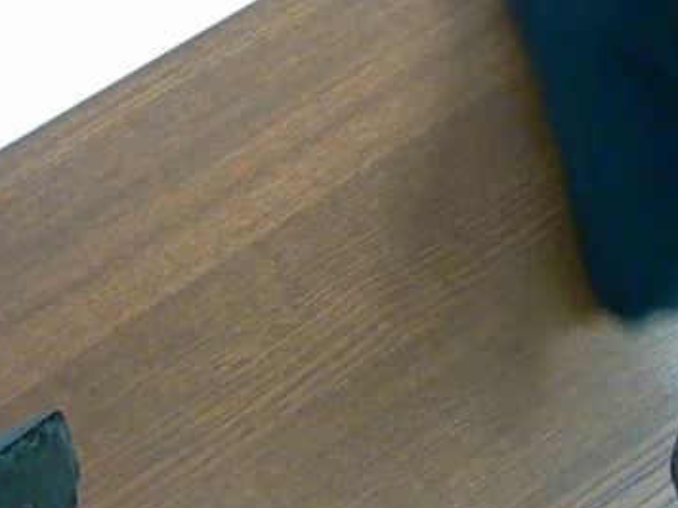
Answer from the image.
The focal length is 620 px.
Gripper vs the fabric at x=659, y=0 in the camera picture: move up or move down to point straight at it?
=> up
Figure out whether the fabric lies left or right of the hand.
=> right
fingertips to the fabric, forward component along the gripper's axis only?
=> 36.0 centimetres
